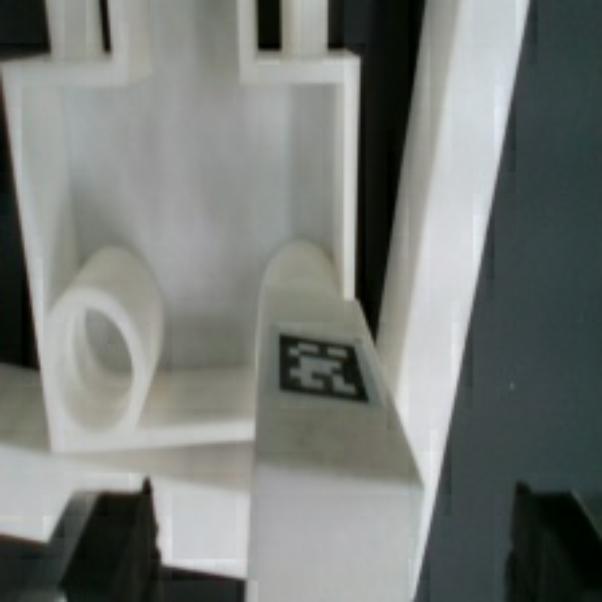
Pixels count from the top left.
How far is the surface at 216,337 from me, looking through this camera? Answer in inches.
I'd estimate 6.6 in.
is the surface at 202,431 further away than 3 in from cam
Yep
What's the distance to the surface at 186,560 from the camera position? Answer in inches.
It's 6.0 in away.
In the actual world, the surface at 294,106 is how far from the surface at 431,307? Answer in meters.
I'd say 0.063 m.
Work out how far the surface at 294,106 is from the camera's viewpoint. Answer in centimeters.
15.5 cm.
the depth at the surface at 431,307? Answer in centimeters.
That's 14.0 cm.
